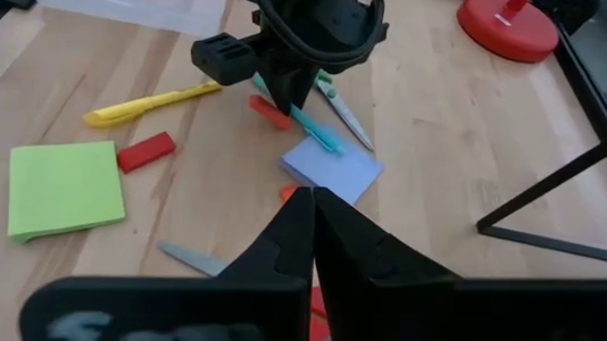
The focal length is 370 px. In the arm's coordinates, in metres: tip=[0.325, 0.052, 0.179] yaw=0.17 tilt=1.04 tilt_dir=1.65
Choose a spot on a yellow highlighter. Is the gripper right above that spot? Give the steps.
Yellow highlighter: pixel (107, 117)
Going straight down, the gripper lands at: (244, 332)
Error right in the image: about -0.136 m
Error up in the image: about 0.169 m
Image right, in the arm's axes = (cos(yaw), sin(yaw)) = (cos(0.17), sin(0.17)) = (0.986, 0.169)
Image up, in the arm's axes = (-sin(yaw), cos(yaw)) = (-0.169, 0.986)
Move = error right * image right + error up * image up = -0.136 * (0.986, 0.169) + 0.169 * (-0.169, 0.986) = (-0.163, 0.144) m
Target = tip + move = (0.325, 0.052) + (-0.163, 0.144) = (0.162, 0.196) m
Length of the move = sqrt((-0.163)^2 + 0.144^2) = 0.217 m
Lined up (within 0.02 m)? 0.217 >= 0.02, so no
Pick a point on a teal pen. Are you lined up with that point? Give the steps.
Teal pen: pixel (326, 141)
Going straight down, the gripper lands at: (244, 332)
Error right in the image: about 0.071 m
Error up in the image: about 0.170 m
Image right, in the arm's axes = (cos(yaw), sin(yaw)) = (cos(0.17), sin(0.17)) = (0.986, 0.169)
Image up, in the arm's axes = (-sin(yaw), cos(yaw)) = (-0.169, 0.986)
Move = error right * image right + error up * image up = 0.071 * (0.986, 0.169) + 0.170 * (-0.169, 0.986) = (0.041, 0.180) m
Target = tip + move = (0.325, 0.052) + (0.041, 0.180) = (0.366, 0.232) m
Length of the move = sqrt(0.041^2 + 0.180^2) = 0.185 m
Lined up (within 0.02 m)? 0.185 >= 0.02, so no
